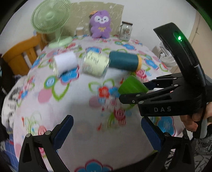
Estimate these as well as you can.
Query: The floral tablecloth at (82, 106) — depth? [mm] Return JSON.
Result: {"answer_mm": 188}
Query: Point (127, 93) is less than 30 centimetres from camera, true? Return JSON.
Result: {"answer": true}
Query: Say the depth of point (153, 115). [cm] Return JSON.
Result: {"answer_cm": 8.2}
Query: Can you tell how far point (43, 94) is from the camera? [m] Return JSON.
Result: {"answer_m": 0.190}
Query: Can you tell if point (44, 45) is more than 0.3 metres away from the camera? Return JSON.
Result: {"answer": true}
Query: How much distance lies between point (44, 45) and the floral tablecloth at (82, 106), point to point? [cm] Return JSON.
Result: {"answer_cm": 59.0}
